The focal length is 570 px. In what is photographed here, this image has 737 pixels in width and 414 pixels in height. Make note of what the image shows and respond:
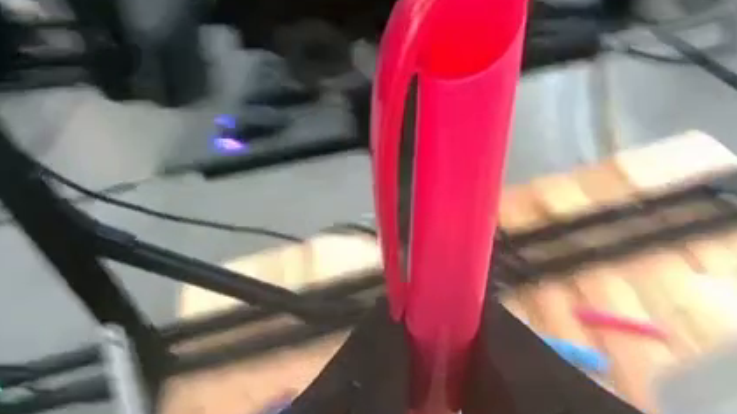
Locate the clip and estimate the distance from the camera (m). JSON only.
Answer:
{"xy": [467, 9], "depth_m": 0.065}

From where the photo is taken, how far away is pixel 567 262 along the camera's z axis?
2.167 feet

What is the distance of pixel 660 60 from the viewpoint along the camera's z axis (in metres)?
2.744

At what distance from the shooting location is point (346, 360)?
0.076m

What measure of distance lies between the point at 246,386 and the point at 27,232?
0.932ft

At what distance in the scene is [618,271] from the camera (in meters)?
0.640

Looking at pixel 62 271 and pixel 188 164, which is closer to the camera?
pixel 62 271

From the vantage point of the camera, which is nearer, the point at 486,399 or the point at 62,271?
the point at 486,399

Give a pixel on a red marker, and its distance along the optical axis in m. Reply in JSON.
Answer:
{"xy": [450, 113], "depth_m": 0.069}

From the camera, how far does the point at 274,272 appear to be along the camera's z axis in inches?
30.88

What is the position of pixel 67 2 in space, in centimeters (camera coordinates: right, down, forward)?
(-7.0, -4.7, 13.2)

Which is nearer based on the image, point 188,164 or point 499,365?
point 499,365

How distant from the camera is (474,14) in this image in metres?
0.065

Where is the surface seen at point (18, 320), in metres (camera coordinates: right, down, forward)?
(-1.463, 0.473, 2.347)

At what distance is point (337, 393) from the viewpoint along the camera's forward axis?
6.6cm

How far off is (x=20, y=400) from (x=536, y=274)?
2.156ft

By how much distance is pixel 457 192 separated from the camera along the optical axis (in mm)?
73

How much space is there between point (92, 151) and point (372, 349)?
379.0 cm

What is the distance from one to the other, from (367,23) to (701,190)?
2.186 ft
